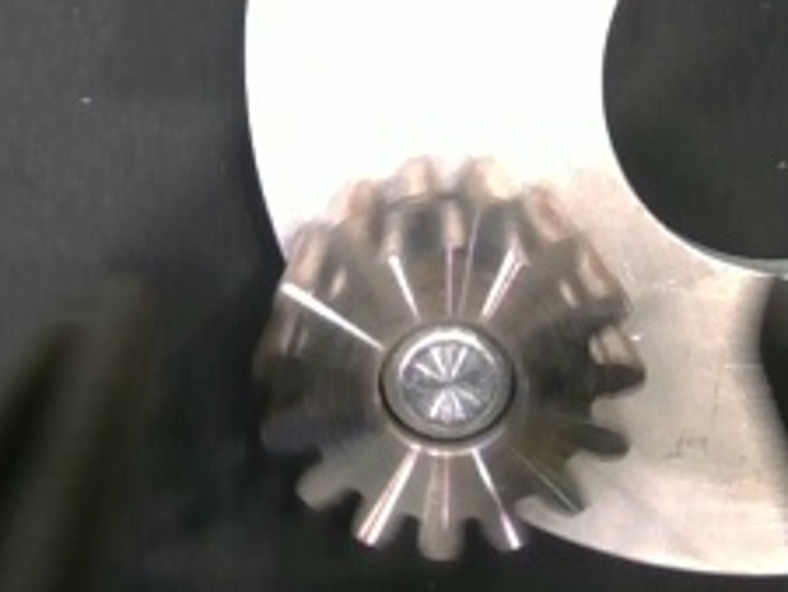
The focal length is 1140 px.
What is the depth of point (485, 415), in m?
0.116
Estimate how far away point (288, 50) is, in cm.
13.8
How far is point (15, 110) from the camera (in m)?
0.150
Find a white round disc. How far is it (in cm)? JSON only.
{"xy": [408, 43], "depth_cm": 13.7}
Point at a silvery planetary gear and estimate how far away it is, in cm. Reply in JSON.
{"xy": [450, 394], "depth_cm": 11.5}
